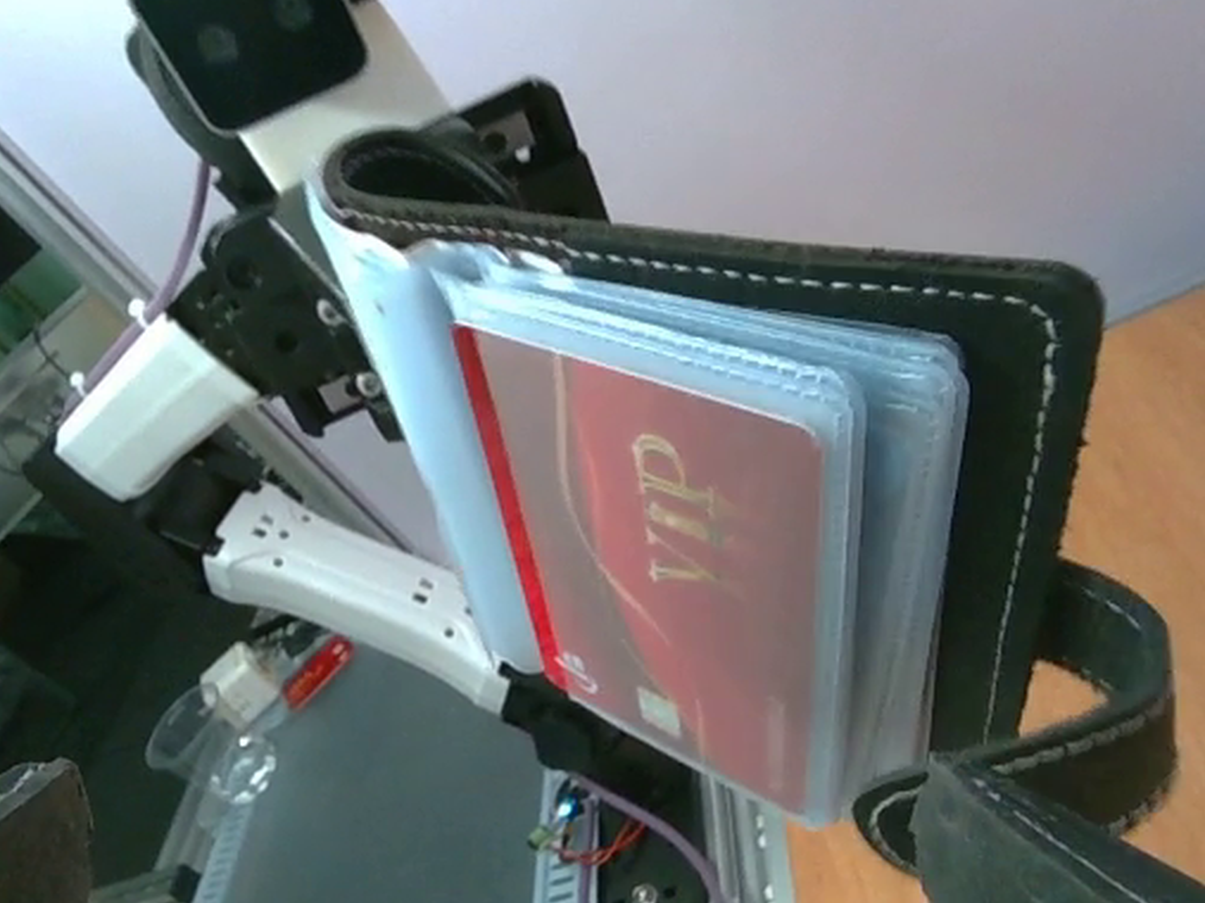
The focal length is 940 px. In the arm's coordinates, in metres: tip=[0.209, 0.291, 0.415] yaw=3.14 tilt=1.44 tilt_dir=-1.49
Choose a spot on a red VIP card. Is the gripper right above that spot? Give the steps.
Red VIP card: pixel (661, 507)
Going straight down, the gripper lands: below the picture
Offset right in the picture ≈ 0.023 m
Offset up in the picture ≈ 0.039 m
Picture right, in the arm's axes = (cos(yaw), sin(yaw)) = (cos(3.14), sin(3.14)) = (-1.000, 0.002)
Picture up, in the arm's axes = (-sin(yaw), cos(yaw)) = (-0.002, -1.000)
Move = offset right × picture right + offset up × picture up = 0.023 × (-1.000, 0.002) + 0.039 × (-0.002, -1.000) = (-0.023, -0.039) m
New position = tip + move = (0.209, 0.291) + (-0.023, -0.039) = (0.186, 0.252) m
Distance to move = √((-0.023)² + (-0.039)²) = 0.045 m
Lined up (within 0.02 m)? 0.045 ≥ 0.02, so no
